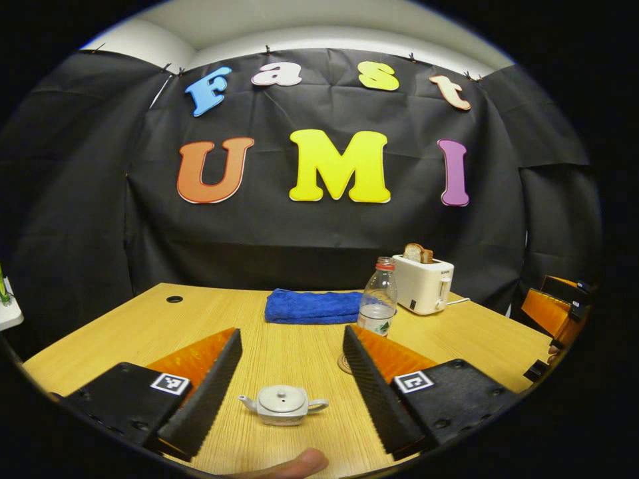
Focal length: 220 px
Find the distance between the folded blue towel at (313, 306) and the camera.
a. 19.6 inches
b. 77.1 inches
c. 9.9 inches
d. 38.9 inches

a

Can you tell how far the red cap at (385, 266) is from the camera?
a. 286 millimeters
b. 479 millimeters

a

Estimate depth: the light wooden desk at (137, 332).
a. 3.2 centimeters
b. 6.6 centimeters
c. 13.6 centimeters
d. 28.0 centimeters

d

